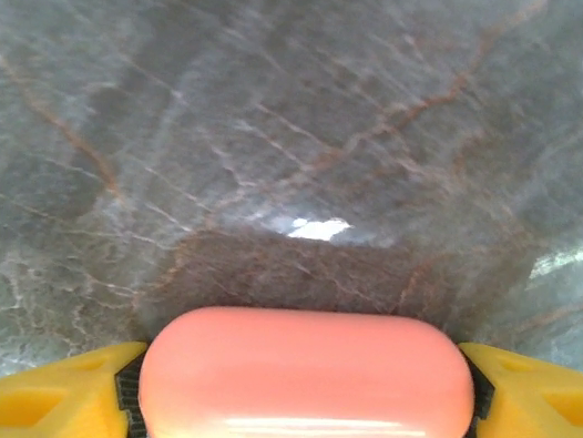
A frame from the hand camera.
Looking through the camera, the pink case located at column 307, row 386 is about 7.1 centimeters away.
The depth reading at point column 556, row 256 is 7.5 centimeters.
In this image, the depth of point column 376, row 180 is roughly 6.8 centimeters.
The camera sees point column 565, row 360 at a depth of 9.2 centimeters.
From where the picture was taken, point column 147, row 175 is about 6.8 centimeters away.
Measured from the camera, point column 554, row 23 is 5.3 centimeters away.
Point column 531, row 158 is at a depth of 6.4 centimeters.
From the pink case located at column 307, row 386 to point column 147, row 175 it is 4.2 centimeters.
